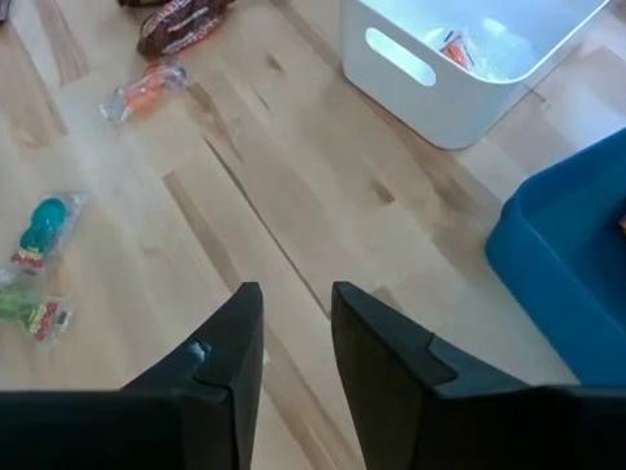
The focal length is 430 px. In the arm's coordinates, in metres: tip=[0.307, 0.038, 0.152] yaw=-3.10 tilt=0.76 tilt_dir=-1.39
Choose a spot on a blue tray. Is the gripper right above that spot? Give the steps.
Blue tray: at (621, 300)
Going straight down, the gripper lands at: (320, 365)
Offset right in the image ~ 0.185 m
Offset up in the image ~ 0.037 m
Image right, in the arm's axes = (cos(yaw), sin(yaw)) = (cos(-3.10), sin(-3.10)) = (-0.999, -0.042)
Image up, in the arm's axes = (-sin(yaw), cos(yaw)) = (0.042, -0.999)
Move = offset right * image right + offset up * image up = 0.185 * (-0.999, -0.042) + 0.037 * (0.042, -0.999) = (-0.183, -0.045) m
New position = tip + move = (0.307, 0.038) + (-0.183, -0.045) = (0.124, -0.007) m
Distance to move = sqrt((-0.183)**2 + (-0.045)**2) = 0.188 m
Lined up (within 0.02 m)? 0.188 >= 0.02, so no
